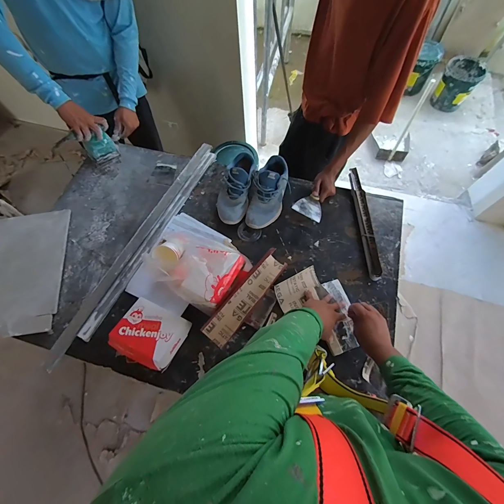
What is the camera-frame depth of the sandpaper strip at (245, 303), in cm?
76.5
